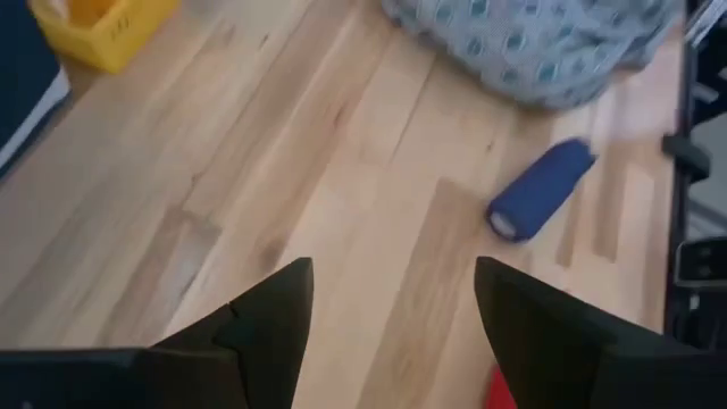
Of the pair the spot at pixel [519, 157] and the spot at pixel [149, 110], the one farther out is the spot at pixel [519, 157].
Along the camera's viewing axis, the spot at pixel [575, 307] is seven centimetres out.
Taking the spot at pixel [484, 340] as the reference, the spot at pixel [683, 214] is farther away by eight centimetres.
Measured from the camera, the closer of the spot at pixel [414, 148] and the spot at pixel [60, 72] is the spot at pixel [60, 72].
